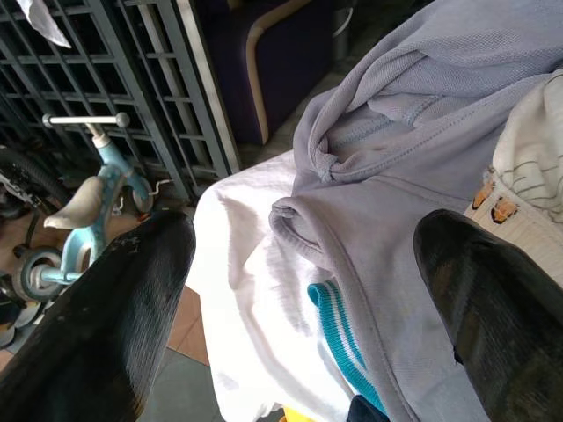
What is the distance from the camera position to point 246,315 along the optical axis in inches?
9.88

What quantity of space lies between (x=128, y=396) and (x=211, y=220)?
11.23 inches

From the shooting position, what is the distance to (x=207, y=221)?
0.352 meters

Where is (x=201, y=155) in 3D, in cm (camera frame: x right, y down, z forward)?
(-26.9, -18.0, 116.1)

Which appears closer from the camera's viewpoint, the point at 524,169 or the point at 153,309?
the point at 153,309

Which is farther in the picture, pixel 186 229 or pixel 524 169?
pixel 524 169

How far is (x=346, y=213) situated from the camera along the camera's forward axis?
19.5cm

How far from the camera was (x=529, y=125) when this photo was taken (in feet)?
0.497

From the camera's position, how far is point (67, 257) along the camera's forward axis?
40.05 inches

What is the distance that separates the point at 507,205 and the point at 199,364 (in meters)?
0.881

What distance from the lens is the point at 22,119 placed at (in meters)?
1.322

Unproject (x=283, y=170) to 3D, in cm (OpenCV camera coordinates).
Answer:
(-0.1, -3.8, 34.0)

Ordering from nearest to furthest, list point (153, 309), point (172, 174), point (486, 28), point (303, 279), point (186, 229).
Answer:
1. point (153, 309)
2. point (186, 229)
3. point (486, 28)
4. point (303, 279)
5. point (172, 174)

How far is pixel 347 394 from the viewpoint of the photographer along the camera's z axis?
0.648 ft

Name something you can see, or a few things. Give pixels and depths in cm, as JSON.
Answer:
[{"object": "white cloth", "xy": [256, 289], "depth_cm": 25.1}]

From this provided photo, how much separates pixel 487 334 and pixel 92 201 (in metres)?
1.112

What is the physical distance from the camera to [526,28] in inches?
7.03

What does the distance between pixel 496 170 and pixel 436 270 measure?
0.272 ft
